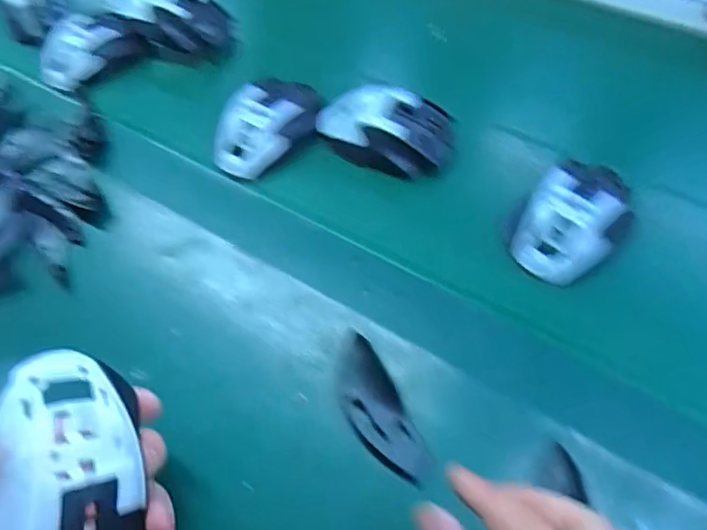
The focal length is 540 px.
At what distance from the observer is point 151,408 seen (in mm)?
314

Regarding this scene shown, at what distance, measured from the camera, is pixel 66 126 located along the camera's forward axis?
50.8 cm

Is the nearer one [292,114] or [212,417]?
[212,417]

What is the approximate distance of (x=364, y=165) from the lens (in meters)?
0.475

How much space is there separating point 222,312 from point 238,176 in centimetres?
13.4

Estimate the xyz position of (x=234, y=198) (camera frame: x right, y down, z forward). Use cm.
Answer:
(-10.2, -5.7, 46.6)

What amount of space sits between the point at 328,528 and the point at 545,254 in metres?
0.241

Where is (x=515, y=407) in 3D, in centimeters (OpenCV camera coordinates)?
(10.7, 9.4, 36.0)

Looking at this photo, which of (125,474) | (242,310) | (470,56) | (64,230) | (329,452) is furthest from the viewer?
(470,56)

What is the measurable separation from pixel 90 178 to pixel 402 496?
14.77 inches

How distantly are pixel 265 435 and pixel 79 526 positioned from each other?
12.5 cm

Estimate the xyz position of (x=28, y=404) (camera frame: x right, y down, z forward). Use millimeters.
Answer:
(-151, 65, 254)

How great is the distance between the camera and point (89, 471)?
255mm

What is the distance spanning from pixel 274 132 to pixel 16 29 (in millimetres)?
361

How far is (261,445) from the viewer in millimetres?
349

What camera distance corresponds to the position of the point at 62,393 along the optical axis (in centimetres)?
26.6

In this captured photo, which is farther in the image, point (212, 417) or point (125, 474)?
point (212, 417)

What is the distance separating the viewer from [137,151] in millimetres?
486

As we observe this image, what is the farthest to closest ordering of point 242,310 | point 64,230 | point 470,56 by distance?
point 470,56 > point 64,230 > point 242,310

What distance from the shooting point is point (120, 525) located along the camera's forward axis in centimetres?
26.3

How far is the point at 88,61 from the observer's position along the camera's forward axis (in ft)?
1.790

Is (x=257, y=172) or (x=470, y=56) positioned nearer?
(x=257, y=172)

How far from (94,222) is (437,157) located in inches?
11.54
